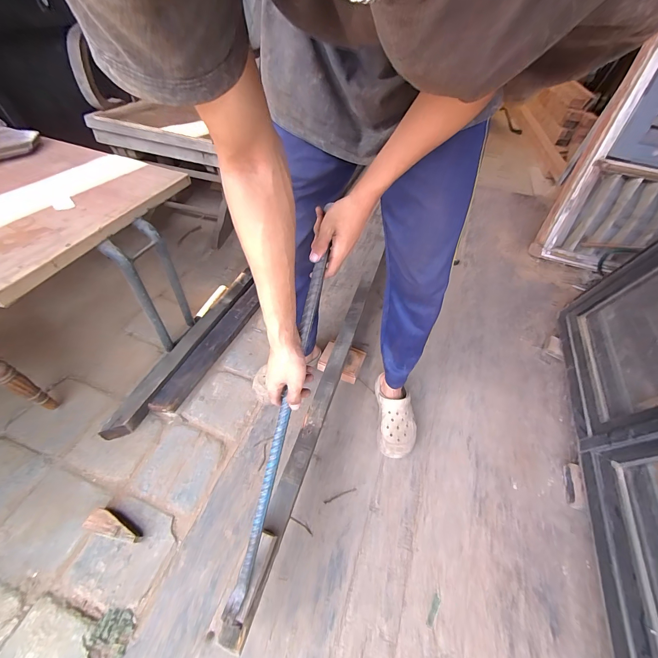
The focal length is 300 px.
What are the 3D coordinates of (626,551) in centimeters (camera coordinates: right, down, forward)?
(67.2, 50.2, 68.2)

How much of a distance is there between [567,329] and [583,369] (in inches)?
8.56

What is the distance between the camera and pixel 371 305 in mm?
1294

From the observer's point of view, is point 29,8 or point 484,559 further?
point 29,8

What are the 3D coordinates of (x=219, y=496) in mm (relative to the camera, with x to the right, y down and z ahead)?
(-288, 440, 794)

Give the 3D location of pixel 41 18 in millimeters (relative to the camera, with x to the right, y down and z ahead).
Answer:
(-1147, -1236, 1203)

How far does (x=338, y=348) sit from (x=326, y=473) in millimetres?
374

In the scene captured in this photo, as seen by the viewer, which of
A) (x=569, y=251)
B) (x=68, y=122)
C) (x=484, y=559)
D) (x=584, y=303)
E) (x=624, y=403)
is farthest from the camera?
(x=569, y=251)

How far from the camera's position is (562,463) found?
90.7cm

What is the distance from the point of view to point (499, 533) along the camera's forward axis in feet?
2.583

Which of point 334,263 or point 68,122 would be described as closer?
point 334,263

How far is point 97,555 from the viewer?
0.698 meters

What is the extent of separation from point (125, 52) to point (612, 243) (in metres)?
1.991

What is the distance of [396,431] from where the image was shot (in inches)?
34.38

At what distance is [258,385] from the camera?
938 mm

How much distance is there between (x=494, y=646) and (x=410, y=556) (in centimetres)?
22.3

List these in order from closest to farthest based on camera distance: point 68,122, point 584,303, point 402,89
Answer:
1. point 402,89
2. point 584,303
3. point 68,122

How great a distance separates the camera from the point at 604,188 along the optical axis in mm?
1413

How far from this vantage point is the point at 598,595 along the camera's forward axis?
70.6 centimetres

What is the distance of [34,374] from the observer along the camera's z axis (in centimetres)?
91.8

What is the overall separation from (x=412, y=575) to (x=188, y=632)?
50.3 cm

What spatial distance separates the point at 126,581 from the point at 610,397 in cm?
136.6

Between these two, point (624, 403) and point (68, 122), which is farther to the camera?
point (68, 122)
